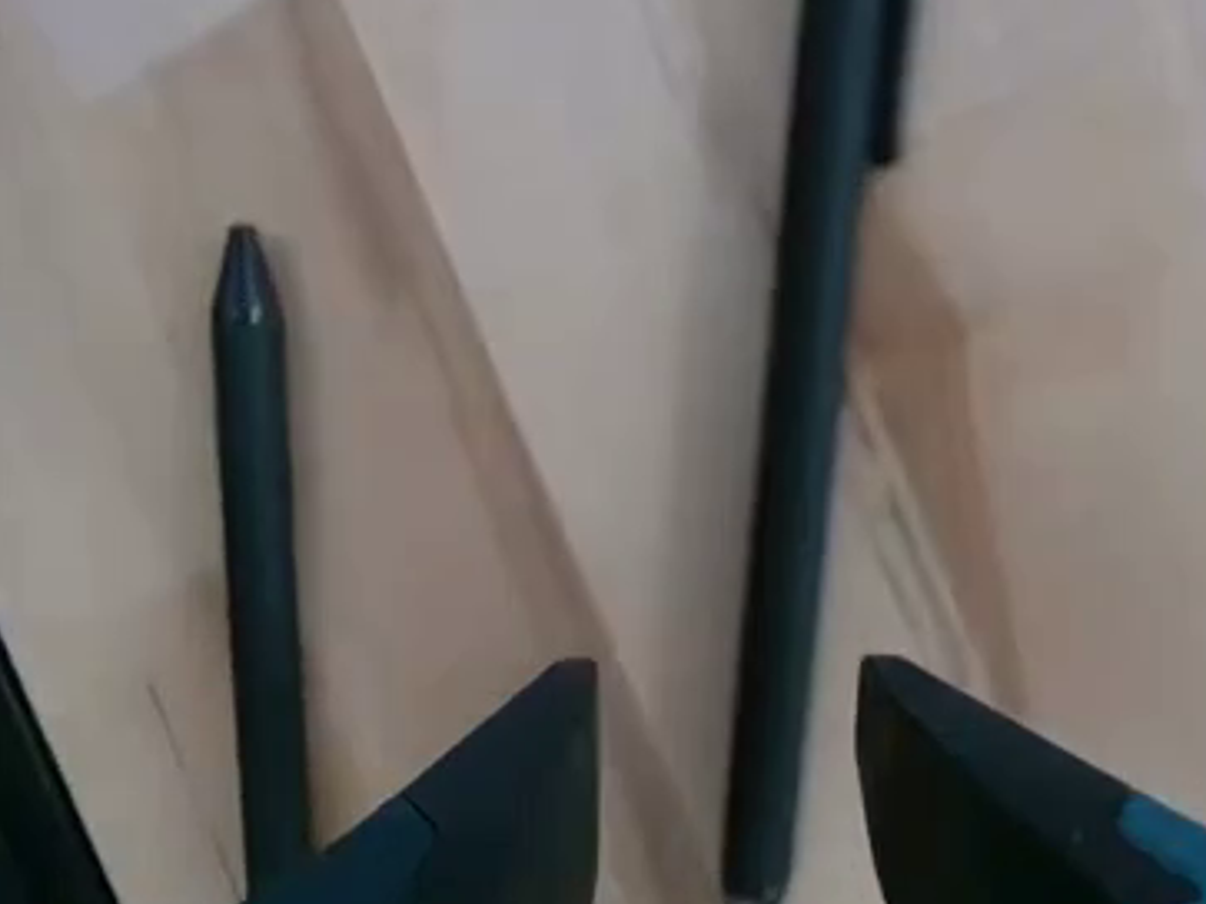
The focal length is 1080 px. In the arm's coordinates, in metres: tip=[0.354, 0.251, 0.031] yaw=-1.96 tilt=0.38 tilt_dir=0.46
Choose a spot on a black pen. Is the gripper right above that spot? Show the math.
Black pen: at (792, 480)
Where the gripper would land: (780, 648)
Gap right in the picture ≈ 0.001 m
Gap up in the picture ≈ 0.021 m
Picture right, in the arm's axes = (cos(yaw), sin(yaw)) = (cos(-1.96), sin(-1.96)) = (-0.379, -0.925)
Picture up, in the arm's axes = (-sin(yaw), cos(yaw)) = (0.925, -0.379)
Move = gap right * picture right + gap up * picture up = 0.001 * (-0.379, -0.925) + 0.021 * (0.925, -0.379) = (0.019, -0.009) m
New position = tip + move = (0.354, 0.251) + (0.019, -0.009) = (0.373, 0.242) m
Length of the move = sqrt(0.019^2 + (-0.009)^2) = 0.021 m
Lined up (within 0.02 m)? 0.021 >= 0.02, so no
